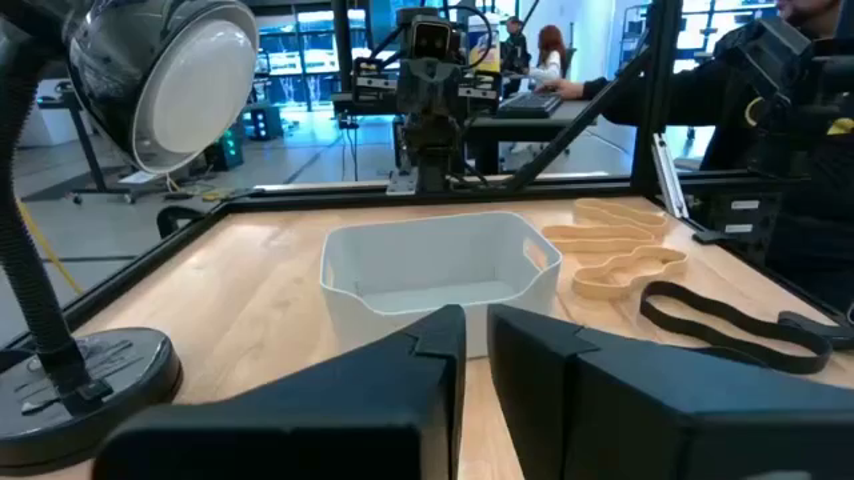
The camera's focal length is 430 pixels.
<question>how far is the white-looking bin at <473, 260> off the gripper centerline, left or right?</question>
<answer>Should be 3.4 cm to the right.</answer>
<question>Would you say the black desk lamp at <158, 54> is less than 53 cm from the gripper's fingertips?</question>
<answer>yes</answer>
